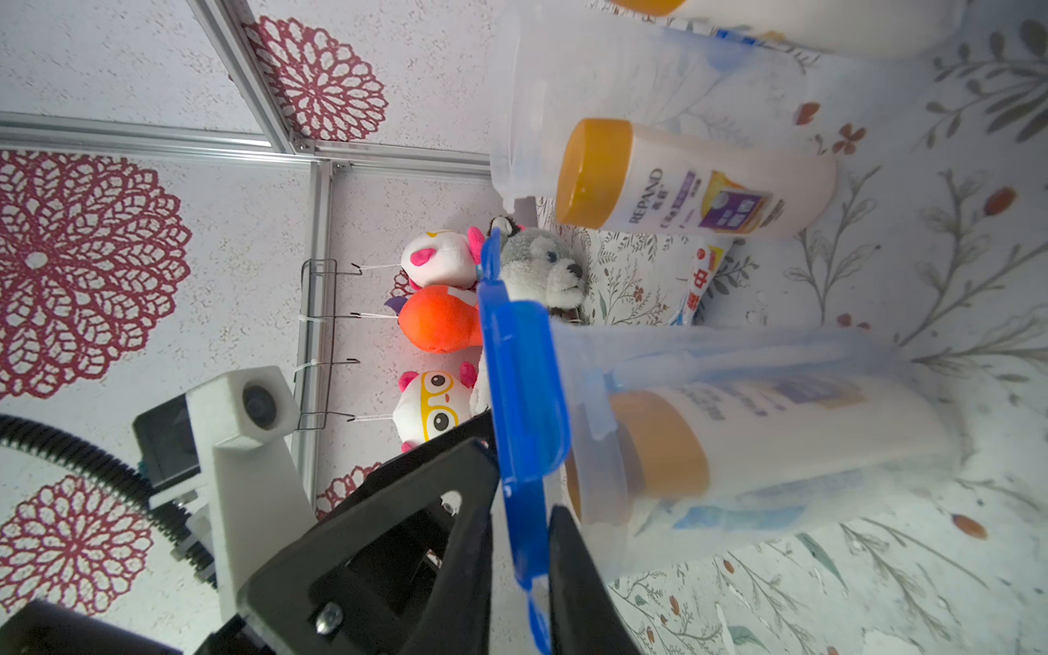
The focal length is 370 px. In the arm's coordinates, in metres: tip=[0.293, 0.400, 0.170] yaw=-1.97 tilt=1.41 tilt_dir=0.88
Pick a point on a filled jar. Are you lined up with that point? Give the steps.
Filled jar: at (766, 432)
Where the gripper would land if lowered vertically: (803, 495)
Error right in the image ~ -0.003 m
Error up in the image ~ 0.018 m
Image right, in the arm's axes = (cos(yaw), sin(yaw)) = (cos(-1.97), sin(-1.97)) = (-0.389, -0.921)
Image up, in the arm's axes = (-sin(yaw), cos(yaw)) = (0.921, -0.389)
Move = error right * image right + error up * image up = -0.003 * (-0.389, -0.921) + 0.018 * (0.921, -0.389) = (0.018, -0.004) m
New position = tip + move = (0.293, 0.400) + (0.018, -0.004) = (0.311, 0.396) m
Length of the move = sqrt(0.018**2 + (-0.004)**2) = 0.018 m
Lined up (within 0.02 m)? 0.018 < 0.02, so yes
